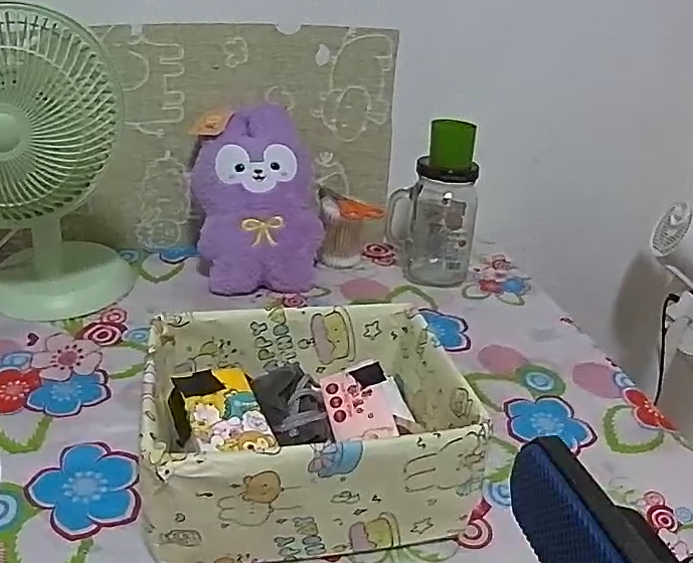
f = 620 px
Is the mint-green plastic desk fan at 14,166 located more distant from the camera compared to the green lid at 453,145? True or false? false
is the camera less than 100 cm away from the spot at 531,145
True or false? true
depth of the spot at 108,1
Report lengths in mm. The camera is 627 mm from the spot at 108,1.
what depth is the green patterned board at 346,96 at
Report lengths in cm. 74.8 cm, roughly.
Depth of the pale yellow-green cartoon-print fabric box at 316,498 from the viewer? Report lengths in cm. About 32.3 cm from the camera.
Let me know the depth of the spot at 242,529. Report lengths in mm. Maybe 321 mm.
